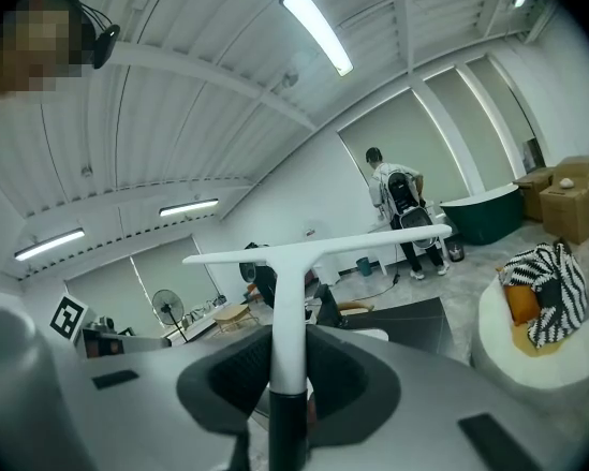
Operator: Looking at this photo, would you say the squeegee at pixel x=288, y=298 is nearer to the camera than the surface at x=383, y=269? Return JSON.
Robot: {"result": true}
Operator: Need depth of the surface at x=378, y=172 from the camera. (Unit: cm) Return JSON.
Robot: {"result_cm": 166.9}
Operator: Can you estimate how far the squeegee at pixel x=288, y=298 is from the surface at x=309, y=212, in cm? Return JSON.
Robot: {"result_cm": 319.8}
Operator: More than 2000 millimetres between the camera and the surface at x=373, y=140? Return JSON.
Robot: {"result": true}
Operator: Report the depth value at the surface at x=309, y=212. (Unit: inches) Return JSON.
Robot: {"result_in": 127.7}
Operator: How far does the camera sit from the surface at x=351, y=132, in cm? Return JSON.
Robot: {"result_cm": 255.7}
